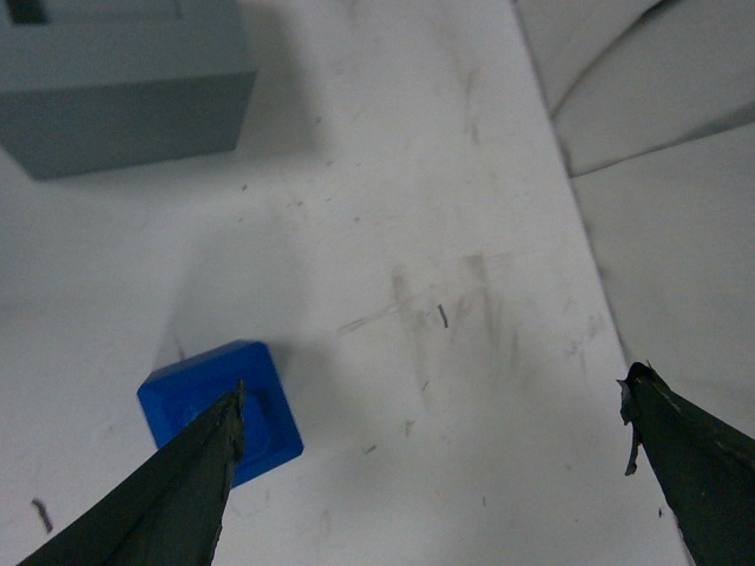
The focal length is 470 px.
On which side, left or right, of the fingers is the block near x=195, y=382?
For the block near x=195, y=382, it's left.
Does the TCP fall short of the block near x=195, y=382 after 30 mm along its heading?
Yep.
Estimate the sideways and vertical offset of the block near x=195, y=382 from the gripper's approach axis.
Move the gripper 70 mm to the left and 37 mm down.
